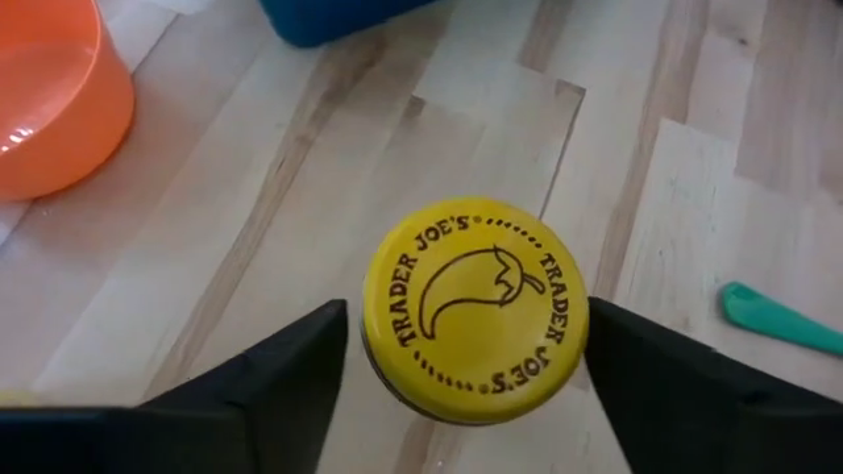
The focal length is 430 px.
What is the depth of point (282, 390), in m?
0.069
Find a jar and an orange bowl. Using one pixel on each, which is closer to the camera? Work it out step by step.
Jar: pixel (474, 310), depth ≈ 8.6 cm
Orange bowl: pixel (46, 92), depth ≈ 21.7 cm
Depths: 8.6 < 21.7
Answer: jar
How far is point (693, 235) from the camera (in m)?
0.212
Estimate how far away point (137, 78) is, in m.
0.227
